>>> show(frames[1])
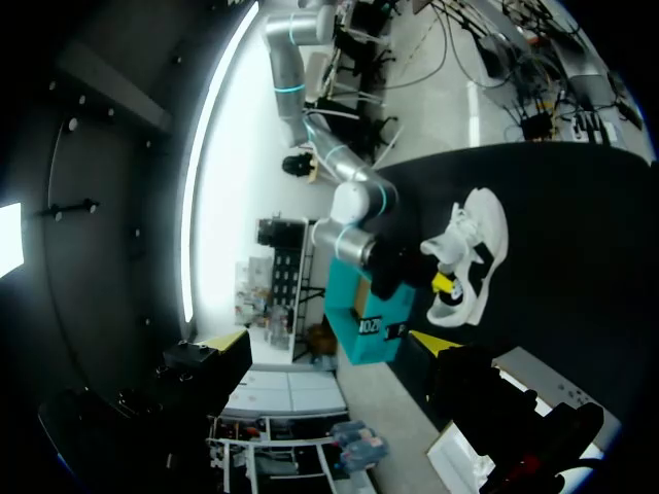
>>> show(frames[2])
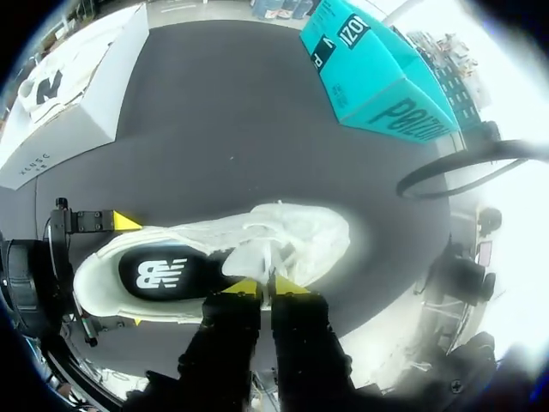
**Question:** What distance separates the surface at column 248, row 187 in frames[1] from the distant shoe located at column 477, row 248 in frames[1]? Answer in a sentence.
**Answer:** A straight line from the surface at column 248, row 187 in frames[1] to the distant shoe located at column 477, row 248 in frames[1] would be 10.6ft long.

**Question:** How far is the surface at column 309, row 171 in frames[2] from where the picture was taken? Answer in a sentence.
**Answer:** From the lens, the surface at column 309, row 171 in frames[2] is about 0.8ft away.

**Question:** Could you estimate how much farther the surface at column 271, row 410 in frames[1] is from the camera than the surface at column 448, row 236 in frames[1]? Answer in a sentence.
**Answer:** Compared with the surface at column 448, row 236 in frames[1], the surface at column 271, row 410 in frames[1] is farther from the lens by 6.3ft.

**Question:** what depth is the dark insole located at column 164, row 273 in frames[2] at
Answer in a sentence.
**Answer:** Along the camera's viewing axis, the dark insole located at column 164, row 273 in frames[2] is 0.5ft out.

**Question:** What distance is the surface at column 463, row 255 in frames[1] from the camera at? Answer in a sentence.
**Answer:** Along the camera's viewing axis, the surface at column 463, row 255 in frames[1] is 1.1ft out.

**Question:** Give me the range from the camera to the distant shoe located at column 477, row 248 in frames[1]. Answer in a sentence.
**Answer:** The depth at the distant shoe located at column 477, row 248 in frames[1] is 1.1ft.

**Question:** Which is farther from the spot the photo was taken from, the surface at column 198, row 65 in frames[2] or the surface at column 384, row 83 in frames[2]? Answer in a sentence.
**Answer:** Between the surface at column 198, row 65 in frames[2] and the surface at column 384, row 83 in frames[2], the one lying at greater depth is the surface at column 198, row 65 in frames[2].

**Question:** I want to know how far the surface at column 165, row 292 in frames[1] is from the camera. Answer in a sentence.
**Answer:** By my estimate, the surface at column 165, row 292 in frames[1] is 9.0ft from the camera.

